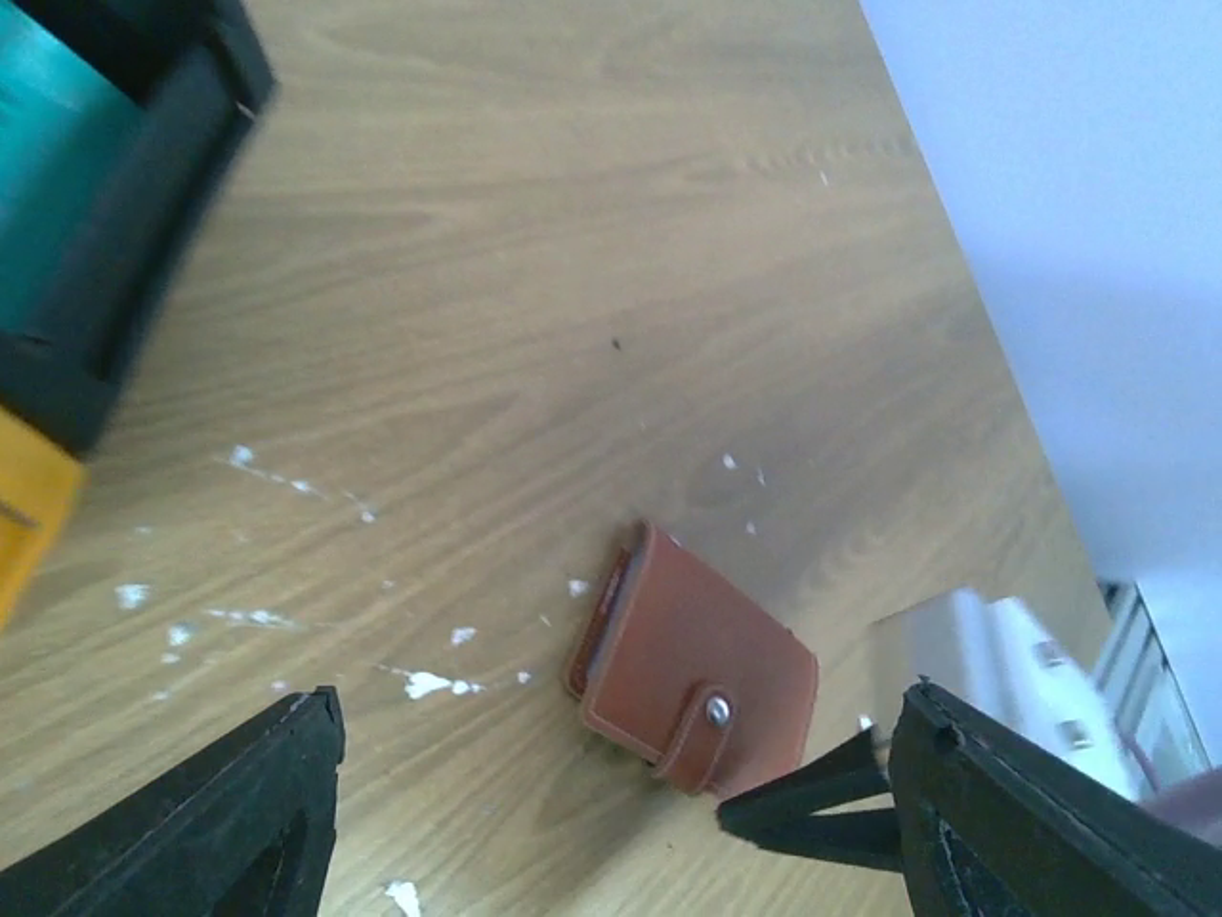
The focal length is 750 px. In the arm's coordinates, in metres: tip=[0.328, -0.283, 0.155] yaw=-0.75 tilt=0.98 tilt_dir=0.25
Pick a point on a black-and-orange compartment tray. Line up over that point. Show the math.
Black-and-orange compartment tray: at (142, 230)
Going straight down, the gripper lands at: (283, 730)
Offset right in the image ~ -0.058 m
Offset up in the image ~ 0.112 m
Image right, in the arm's axes = (cos(yaw), sin(yaw)) = (cos(-0.75), sin(-0.75)) = (0.732, -0.682)
Image up, in the arm's axes = (-sin(yaw), cos(yaw)) = (0.682, 0.732)
Move = offset right * image right + offset up * image up = -0.058 * (0.732, -0.682) + 0.112 * (0.682, 0.732) = (0.034, 0.122) m
Target = tip + move = (0.328, -0.283) + (0.034, 0.122) = (0.362, -0.161) m
Distance to move = sqrt(0.034**2 + 0.122**2) = 0.127 m
Lined up already (within 0.02 m)? 0.127 >= 0.02, so no
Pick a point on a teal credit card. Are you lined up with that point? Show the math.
Teal credit card: at (56, 174)
Going straight down, the gripper lands at: (283, 730)
Offset right in the image ~ -0.076 m
Offset up in the image ~ 0.130 m
Image right, in the arm's axes = (cos(yaw), sin(yaw)) = (cos(-0.75), sin(-0.75)) = (0.732, -0.682)
Image up, in the arm's axes = (-sin(yaw), cos(yaw)) = (0.682, 0.732)
Move = offset right * image right + offset up * image up = -0.076 * (0.732, -0.682) + 0.130 * (0.682, 0.732) = (0.033, 0.147) m
Target = tip + move = (0.328, -0.283) + (0.033, 0.147) = (0.361, -0.136) m
Distance to move = sqrt(0.033**2 + 0.147**2) = 0.151 m
Lined up (within 0.02 m)? 0.151 >= 0.02, so no
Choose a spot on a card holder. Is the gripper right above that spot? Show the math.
Card holder: at (697, 660)
Going straight down, the gripper lands at: (283, 730)
Offset right in the image ~ 0.142 m
Offset up in the image ~ 0.023 m
Image right, in the arm's axes = (cos(yaw), sin(yaw)) = (cos(-0.75), sin(-0.75)) = (0.732, -0.682)
Image up, in the arm's axes = (-sin(yaw), cos(yaw)) = (0.682, 0.732)
Move = offset right * image right + offset up * image up = 0.142 * (0.732, -0.682) + 0.023 * (0.682, 0.732) = (0.120, -0.080) m
Target = tip + move = (0.328, -0.283) + (0.120, -0.080) = (0.448, -0.363) m
Distance to move = sqrt(0.120**2 + (-0.080)**2) = 0.144 m
Lined up (within 0.02 m)? 0.144 >= 0.02, so no
